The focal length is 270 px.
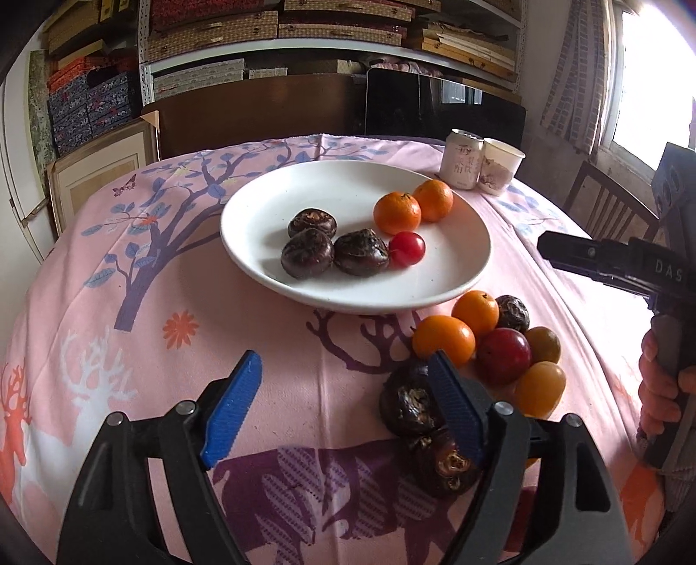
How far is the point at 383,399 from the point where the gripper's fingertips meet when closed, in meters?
0.036

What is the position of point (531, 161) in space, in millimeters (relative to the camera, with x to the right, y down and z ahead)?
(1091, -727, 1147)

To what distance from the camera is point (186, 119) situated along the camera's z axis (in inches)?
30.83

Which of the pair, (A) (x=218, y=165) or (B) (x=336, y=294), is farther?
(A) (x=218, y=165)

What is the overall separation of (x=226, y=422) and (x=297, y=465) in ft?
0.236

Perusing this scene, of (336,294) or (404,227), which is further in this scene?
(404,227)

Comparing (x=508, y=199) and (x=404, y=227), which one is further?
(x=508, y=199)

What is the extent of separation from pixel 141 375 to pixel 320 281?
0.156 m

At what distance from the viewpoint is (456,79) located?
3.127 ft

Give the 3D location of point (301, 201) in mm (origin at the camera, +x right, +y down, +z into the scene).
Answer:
(-49, -99, 295)

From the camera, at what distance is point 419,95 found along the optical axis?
35.47 inches

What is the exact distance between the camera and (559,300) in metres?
0.217

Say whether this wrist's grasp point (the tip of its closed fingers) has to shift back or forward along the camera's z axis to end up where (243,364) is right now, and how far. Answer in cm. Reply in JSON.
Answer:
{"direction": "back", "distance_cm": 3.3}

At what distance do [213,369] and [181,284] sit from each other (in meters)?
0.094

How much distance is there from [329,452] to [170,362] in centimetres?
12.3

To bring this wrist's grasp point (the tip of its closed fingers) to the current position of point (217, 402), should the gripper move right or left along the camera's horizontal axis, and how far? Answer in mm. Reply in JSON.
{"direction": "left", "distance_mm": 40}

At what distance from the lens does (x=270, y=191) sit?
0.282m

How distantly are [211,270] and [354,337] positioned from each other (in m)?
0.138

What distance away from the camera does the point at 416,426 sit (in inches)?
4.92

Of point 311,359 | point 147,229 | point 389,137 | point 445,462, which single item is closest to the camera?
point 445,462

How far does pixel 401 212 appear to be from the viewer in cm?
23.5

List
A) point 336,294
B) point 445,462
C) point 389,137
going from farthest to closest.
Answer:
point 389,137 > point 336,294 > point 445,462

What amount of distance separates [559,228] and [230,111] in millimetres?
1127

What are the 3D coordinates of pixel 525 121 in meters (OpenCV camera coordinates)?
(1.052, -0.960, 1.059)

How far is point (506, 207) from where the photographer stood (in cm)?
34.9

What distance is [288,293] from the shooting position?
0.158m

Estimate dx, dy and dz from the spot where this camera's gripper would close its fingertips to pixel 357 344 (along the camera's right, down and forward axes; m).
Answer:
(0.009, 0.005, 0.047)
